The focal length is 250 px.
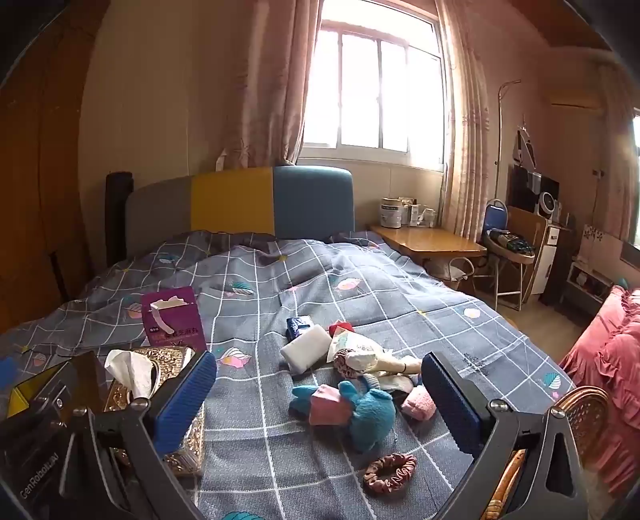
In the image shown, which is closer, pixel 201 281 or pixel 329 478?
pixel 329 478

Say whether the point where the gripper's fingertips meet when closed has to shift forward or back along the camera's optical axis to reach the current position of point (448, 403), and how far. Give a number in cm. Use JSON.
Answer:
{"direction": "back", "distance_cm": 5.1}

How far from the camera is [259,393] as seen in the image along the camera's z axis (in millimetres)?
367

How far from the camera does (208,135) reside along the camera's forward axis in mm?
1049

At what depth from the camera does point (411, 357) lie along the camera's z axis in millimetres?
411

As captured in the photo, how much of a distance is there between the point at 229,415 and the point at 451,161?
1709 millimetres

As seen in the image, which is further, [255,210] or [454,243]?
[454,243]

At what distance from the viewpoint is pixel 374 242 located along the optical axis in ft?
3.88

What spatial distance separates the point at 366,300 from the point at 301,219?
1.919 feet

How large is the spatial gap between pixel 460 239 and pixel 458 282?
32.2cm

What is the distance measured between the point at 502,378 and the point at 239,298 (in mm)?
688

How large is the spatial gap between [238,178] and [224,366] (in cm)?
86.3

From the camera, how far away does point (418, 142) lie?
141.5cm

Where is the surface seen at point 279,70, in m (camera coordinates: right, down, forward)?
(-0.183, -1.009, 0.856)

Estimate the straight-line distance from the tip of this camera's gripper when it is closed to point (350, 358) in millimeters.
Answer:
237

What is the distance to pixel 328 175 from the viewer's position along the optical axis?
3.537 ft

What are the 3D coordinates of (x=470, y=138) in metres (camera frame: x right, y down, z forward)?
(0.959, -0.888, 1.137)

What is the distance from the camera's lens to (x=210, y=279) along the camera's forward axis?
698 mm

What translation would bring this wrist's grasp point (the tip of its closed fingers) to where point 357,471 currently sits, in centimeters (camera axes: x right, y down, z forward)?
(5.0, 21.0, 11.3)

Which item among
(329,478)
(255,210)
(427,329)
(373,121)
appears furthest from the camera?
(373,121)

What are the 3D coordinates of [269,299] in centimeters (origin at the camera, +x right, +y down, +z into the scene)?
(-13.5, 5.5, 68.0)

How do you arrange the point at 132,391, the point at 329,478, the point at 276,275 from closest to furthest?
the point at 132,391
the point at 329,478
the point at 276,275

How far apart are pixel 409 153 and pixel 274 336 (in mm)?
1524

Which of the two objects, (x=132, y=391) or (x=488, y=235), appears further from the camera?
(x=488, y=235)

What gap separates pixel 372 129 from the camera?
4.329 ft

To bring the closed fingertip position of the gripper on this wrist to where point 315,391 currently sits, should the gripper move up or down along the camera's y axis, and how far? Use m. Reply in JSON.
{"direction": "down", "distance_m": 0.120}

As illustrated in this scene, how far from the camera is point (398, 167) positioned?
140.6cm
